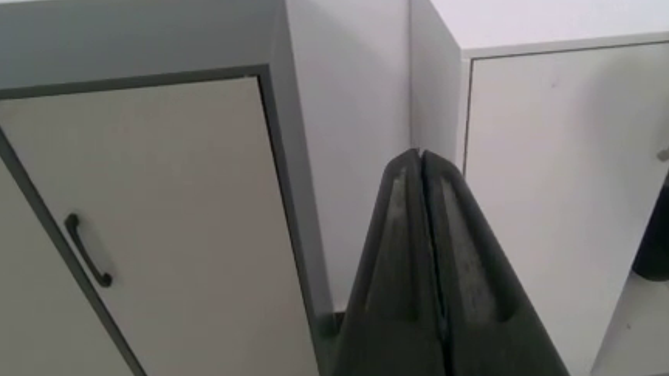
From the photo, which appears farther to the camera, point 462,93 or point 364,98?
point 364,98

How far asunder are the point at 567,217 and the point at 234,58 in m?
0.453

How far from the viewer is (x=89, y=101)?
51.0cm

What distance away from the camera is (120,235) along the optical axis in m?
0.612

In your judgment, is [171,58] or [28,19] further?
[28,19]

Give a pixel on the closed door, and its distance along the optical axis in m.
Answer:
(566, 183), 0.596 m

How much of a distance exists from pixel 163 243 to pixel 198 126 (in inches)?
6.79

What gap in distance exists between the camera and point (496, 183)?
1.941ft

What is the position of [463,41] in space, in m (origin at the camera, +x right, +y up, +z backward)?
(0.133, 0.150, -0.504)

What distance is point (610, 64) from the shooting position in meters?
0.502

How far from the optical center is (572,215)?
63.1 centimetres

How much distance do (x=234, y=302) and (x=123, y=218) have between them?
0.186 meters

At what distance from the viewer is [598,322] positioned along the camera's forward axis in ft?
2.533

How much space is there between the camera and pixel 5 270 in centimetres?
63.4

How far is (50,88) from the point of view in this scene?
0.504 metres

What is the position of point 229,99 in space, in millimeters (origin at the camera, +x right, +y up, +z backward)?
(-102, 88, -514)

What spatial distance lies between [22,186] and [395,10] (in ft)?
1.761

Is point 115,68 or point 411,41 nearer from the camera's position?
point 115,68
